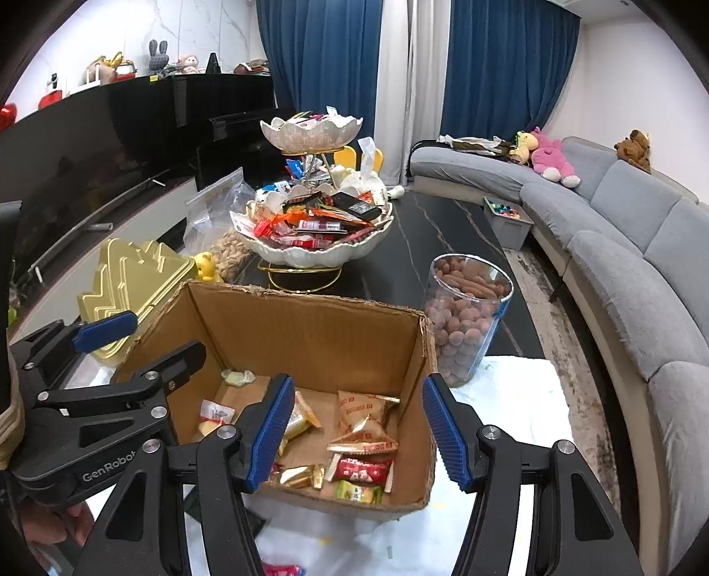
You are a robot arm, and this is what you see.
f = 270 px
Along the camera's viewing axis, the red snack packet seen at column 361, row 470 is 22.4cm out.
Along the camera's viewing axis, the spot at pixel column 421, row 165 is 156.4cm out.
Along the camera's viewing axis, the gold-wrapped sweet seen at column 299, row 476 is 22.5cm out.
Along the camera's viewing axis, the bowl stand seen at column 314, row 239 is 41.1cm out.
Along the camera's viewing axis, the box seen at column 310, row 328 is 24.1cm out.
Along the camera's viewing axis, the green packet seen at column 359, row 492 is 21.2cm out.
